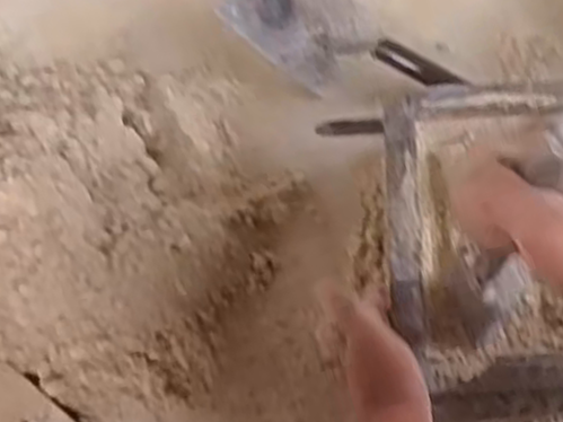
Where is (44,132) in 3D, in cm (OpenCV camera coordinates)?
(-20.6, -6.8, 81.4)

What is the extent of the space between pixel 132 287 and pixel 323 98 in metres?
0.25

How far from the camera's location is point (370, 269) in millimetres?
751

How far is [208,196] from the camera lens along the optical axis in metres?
0.80

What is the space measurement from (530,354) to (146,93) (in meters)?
0.46

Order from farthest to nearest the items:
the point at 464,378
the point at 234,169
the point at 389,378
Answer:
the point at 234,169 > the point at 464,378 > the point at 389,378

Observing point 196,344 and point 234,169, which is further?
point 234,169

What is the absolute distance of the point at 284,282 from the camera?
774 millimetres

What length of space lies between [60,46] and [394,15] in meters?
0.34

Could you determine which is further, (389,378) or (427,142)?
(427,142)

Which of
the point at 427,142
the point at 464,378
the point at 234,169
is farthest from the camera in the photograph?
the point at 234,169

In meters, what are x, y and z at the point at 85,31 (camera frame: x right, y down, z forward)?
(-0.196, -0.181, 0.938)

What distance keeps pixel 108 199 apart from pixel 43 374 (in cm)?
15.8

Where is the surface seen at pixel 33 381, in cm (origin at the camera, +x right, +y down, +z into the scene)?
(-20.4, 14.4, 75.2)

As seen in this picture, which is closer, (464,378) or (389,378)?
(389,378)

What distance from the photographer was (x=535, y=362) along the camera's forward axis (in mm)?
586

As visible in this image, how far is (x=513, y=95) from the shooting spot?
676 mm

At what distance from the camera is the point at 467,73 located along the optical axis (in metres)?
0.84

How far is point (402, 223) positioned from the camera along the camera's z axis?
64.7 centimetres

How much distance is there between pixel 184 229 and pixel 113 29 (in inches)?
10.87

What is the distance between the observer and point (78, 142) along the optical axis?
81.6cm

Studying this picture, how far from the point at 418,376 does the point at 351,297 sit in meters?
0.07

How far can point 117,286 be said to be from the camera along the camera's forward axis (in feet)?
2.46
